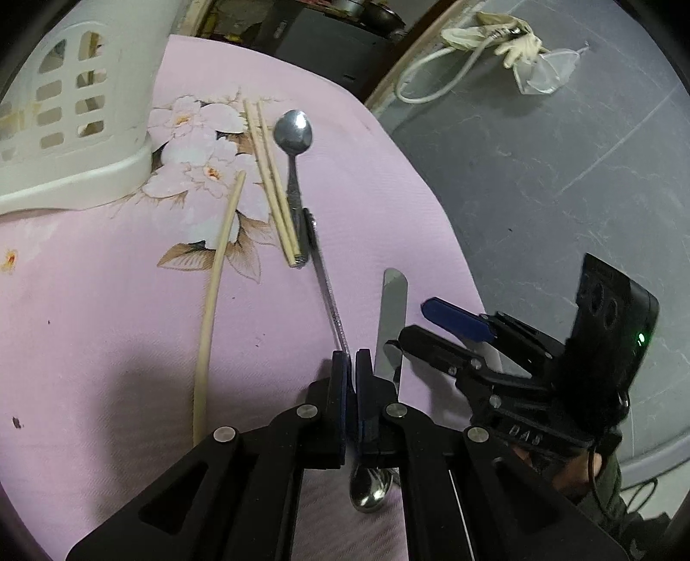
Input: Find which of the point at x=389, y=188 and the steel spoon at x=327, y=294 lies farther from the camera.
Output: the point at x=389, y=188
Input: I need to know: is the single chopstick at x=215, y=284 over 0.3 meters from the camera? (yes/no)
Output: no
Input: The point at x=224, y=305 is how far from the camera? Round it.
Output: 0.11 meters
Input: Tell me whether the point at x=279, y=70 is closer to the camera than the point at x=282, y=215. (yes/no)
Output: no
